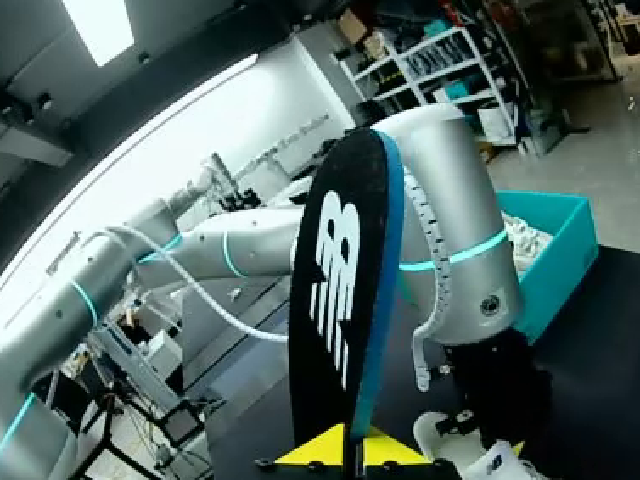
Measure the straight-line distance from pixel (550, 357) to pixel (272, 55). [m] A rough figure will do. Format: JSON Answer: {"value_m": 4.98}
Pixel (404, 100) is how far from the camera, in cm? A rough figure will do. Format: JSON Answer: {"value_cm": 438}
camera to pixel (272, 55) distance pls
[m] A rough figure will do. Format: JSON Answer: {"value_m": 4.47}
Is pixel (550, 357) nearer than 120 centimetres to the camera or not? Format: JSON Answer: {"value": true}
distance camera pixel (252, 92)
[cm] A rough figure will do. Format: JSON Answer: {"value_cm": 442}
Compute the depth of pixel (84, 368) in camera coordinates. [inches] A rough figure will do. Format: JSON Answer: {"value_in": 71}
